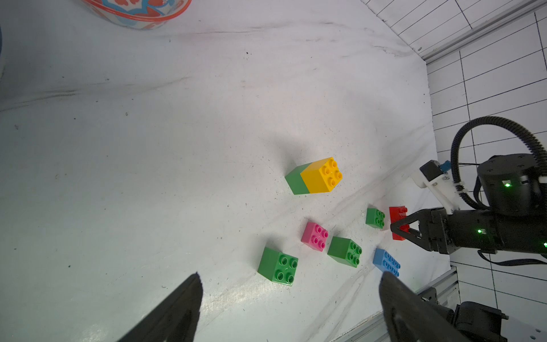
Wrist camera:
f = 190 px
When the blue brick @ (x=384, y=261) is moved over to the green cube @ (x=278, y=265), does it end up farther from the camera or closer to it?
closer
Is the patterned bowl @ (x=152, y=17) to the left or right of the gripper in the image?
left
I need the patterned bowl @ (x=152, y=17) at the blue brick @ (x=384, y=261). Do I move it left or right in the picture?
right
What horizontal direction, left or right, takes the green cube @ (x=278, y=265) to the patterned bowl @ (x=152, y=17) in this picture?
left
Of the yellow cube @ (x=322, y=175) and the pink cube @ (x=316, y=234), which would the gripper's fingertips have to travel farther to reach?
the pink cube
